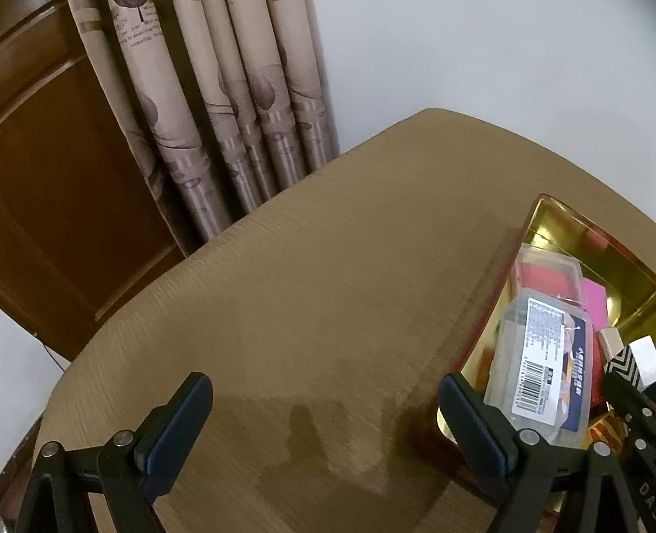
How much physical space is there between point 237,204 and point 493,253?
0.648 metres

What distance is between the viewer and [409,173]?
33.4 centimetres

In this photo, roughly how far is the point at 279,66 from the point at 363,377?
0.657m

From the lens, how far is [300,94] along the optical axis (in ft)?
2.031

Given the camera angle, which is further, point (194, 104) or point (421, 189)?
point (194, 104)

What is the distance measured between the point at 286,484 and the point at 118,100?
639mm

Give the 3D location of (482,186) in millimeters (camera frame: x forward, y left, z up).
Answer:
(306, -182, 98)

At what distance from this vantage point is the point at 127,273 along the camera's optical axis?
23.00 inches

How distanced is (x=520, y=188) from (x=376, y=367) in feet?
0.926

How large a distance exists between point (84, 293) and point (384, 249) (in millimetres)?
689

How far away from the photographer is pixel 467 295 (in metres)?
0.219

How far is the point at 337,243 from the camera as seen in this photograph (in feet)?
0.886

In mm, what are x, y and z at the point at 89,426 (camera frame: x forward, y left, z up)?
(166, 211, -134)

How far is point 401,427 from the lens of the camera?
163 millimetres

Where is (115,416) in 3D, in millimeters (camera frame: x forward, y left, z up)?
(174, 178, -120)

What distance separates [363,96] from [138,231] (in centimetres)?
58.4

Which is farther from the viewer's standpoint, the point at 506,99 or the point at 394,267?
the point at 506,99

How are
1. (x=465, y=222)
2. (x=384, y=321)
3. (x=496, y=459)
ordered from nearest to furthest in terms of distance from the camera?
(x=496, y=459), (x=384, y=321), (x=465, y=222)

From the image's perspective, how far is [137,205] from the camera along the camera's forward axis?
515 millimetres

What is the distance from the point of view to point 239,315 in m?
0.230

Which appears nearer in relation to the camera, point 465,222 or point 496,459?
point 496,459

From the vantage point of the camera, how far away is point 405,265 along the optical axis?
0.245m

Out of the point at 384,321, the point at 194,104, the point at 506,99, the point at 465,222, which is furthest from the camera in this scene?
the point at 194,104
